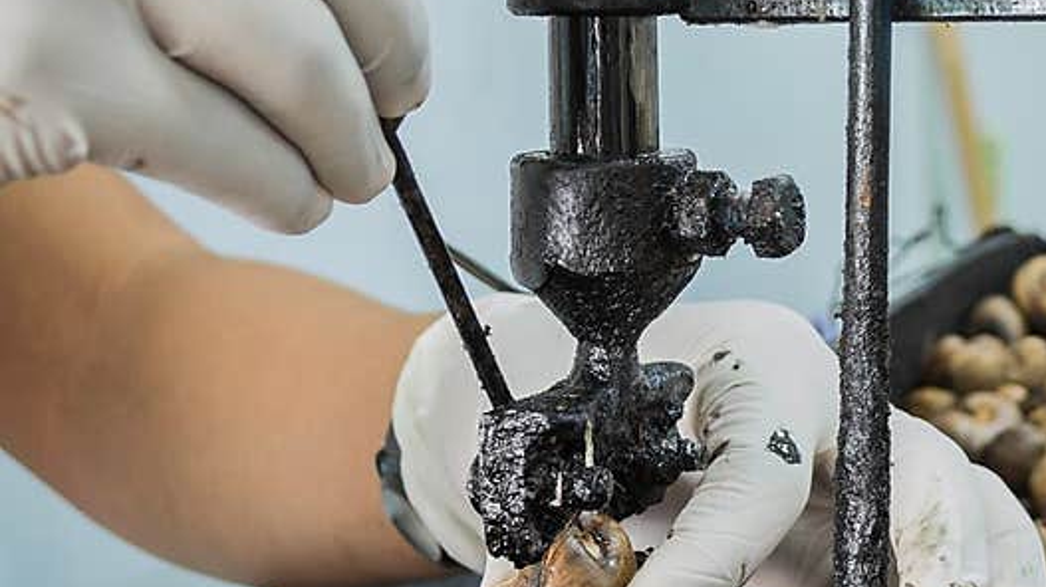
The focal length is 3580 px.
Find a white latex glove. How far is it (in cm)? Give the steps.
Location: (739, 484)
Opposite edges: (399, 387), (1045, 574)
Span in pixels = sqrt((1045 - 399)^2 + (574 - 387)^2) = 673 px
True span ≈ 16.8 cm
Distance from the camera = focal length * true span / span in pixels = 3580 * 16.8 / 673 = 89.4 cm
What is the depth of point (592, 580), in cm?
77.5
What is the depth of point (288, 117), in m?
0.79
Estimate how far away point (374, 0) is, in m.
0.80
